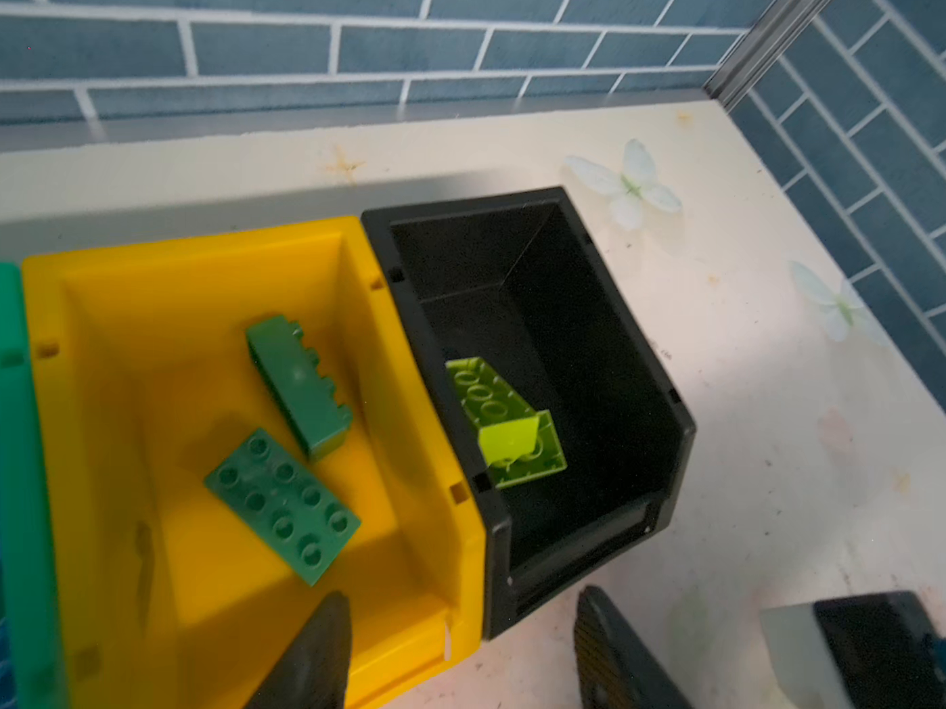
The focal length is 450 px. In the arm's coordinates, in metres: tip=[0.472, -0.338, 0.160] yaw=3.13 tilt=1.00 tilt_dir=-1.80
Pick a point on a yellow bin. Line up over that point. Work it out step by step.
Yellow bin: pixel (123, 360)
Where the gripper would land: (357, 611)
Error right in the image ~ -0.116 m
Error up in the image ~ 0.093 m
Image right, in the arm's axes = (cos(yaw), sin(yaw)) = (cos(3.13), sin(3.13)) = (-1.000, 0.012)
Image up, in the arm's axes = (-sin(yaw), cos(yaw)) = (-0.012, -1.000)
Move = error right * image right + error up * image up = -0.116 * (-1.000, 0.012) + 0.093 * (-0.012, -1.000) = (0.115, -0.094) m
New position = tip + move = (0.472, -0.338) + (0.115, -0.094) = (0.587, -0.432) m
Length of the move = sqrt(0.115**2 + (-0.094)**2) = 0.149 m
Already lined up (within 0.02 m)? 0.149 >= 0.02, so no
